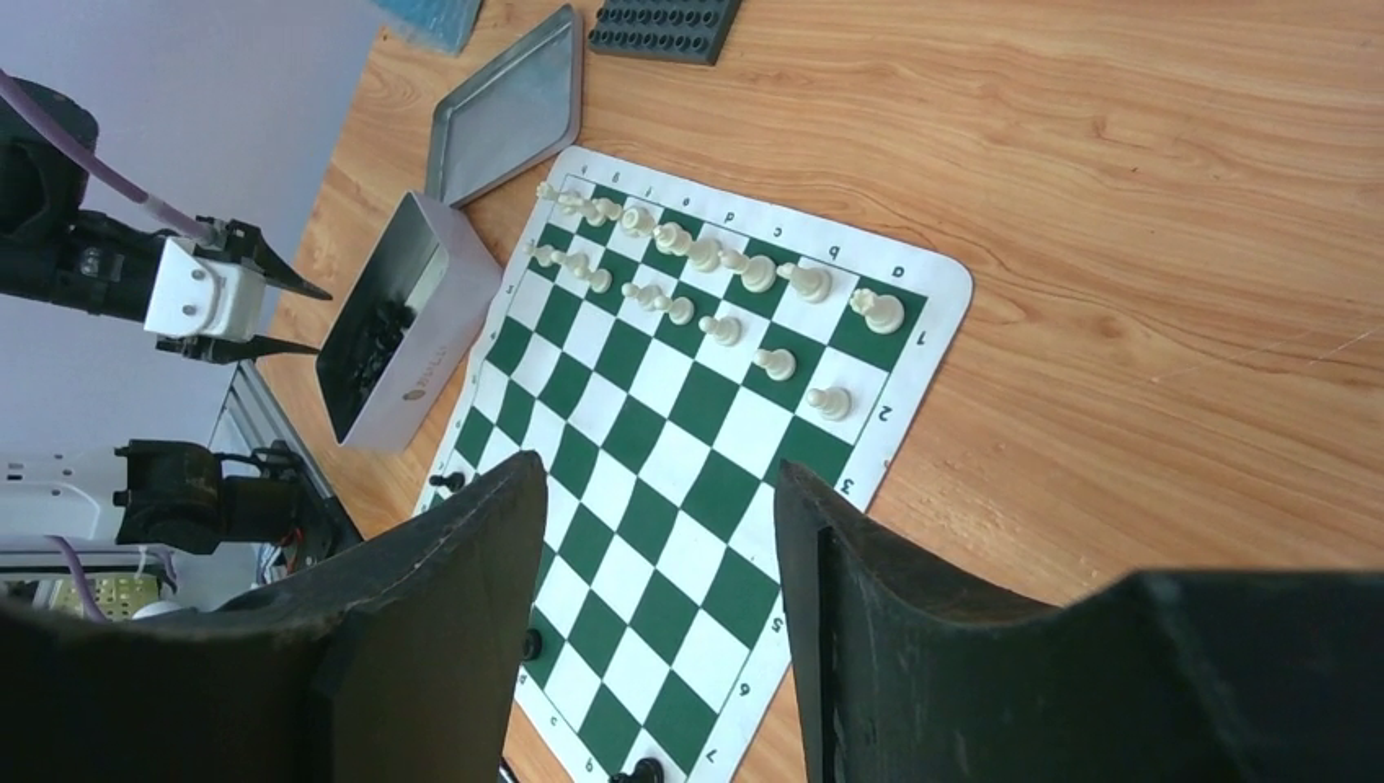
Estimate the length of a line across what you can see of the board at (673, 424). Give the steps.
Real size ≈ 33.5 cm
Opposite edges: (535, 724), (774, 206)
Apparent size = √((774 - 535)² + (724 - 206)²) = 570 px
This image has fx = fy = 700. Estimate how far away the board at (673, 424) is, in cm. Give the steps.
Distance = focal length · real size / apparent size = 700 · 33.5 / 570 = 41.1 cm
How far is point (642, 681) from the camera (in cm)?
37.6
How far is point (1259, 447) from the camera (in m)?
0.229
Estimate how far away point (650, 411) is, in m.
0.408
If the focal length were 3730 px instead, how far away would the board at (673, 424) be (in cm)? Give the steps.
Distance = focal length · real size / apparent size = 3730 · 33.5 / 570 = 219.2 cm
